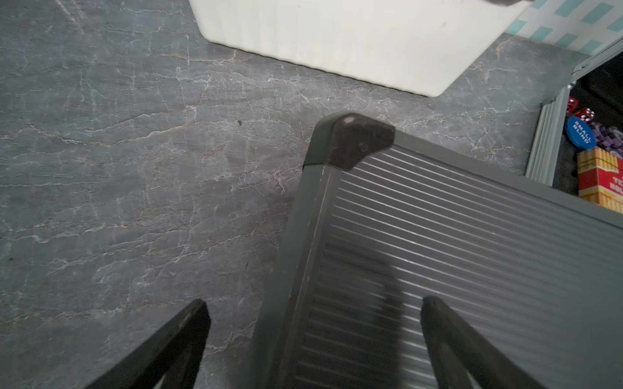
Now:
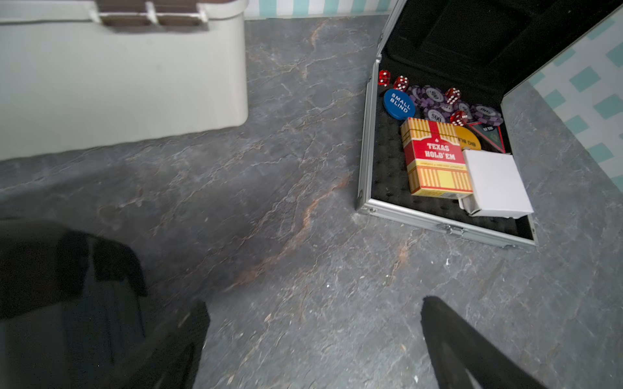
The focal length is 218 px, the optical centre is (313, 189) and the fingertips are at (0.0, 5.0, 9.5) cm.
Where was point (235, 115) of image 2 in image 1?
[438, 88]
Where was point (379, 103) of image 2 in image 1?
[560, 125]
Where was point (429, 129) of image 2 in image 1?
[617, 165]
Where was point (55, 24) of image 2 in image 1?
out of view
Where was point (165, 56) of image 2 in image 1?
[458, 15]
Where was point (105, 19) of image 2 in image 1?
out of view
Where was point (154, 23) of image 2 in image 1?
out of view
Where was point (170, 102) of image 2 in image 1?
[416, 55]
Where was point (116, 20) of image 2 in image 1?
out of view
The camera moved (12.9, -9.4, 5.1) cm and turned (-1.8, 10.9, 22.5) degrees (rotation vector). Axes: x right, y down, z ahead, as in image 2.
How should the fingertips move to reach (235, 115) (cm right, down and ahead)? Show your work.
In image 1: (438, 88)
Lens distortion: small
With the camera's turn undone = (438, 88) rotated by (1.8, -10.9, -22.5) degrees = (345, 56)
Parallax in x = 345 − 235 = 110 px
Pixels from centre = 345 − 313 = 32 px
Depth = (focal length × move right − pixels from centre × move ahead) / parallax = (218 × 12.9 − 32 × 5.1) / 110 = (2812.2 − 163.2) / 110 = 2649 / 110 = 24.1 cm
Right of the camera ≈ -8.7 cm
Down from the camera ≈ -7.7 cm
From the fingertips = (right, down, depth) − fingertips = (-8.7, -7.7, 24.1) − (0.0, 5.0, 9.5) = (-8.7, -12.7, 14.6) cm
Between the fingers? no
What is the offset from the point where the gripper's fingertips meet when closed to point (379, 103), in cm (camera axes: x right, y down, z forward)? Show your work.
In image 1: (560, 125)
Lens distortion: small
With the camera's turn undone = (560, 125) rotated by (1.8, -10.9, -22.5) degrees = (449, 58)
Parallax in x = 449 − 379 = 70 px
Pixels from centre = 449 − 313 = 136 px
Depth = (focal length × move right − pixels from centre × move ahead) / parallax = (218 × 12.9 − 136 × 5.1) / 70 = (2812.2 − 693.6) / 70 = 2118.6 / 70 = 30.3 cm
Right of the camera ≈ 9.1 cm
Down from the camera ≈ -11.2 cm
From the fingertips = (right, down, depth) − fingertips = (9.1, -11.2, 30.3) − (0.0, 5.0, 9.5) = (9.1, -16.2, 20.8) cm
Between the fingers? no
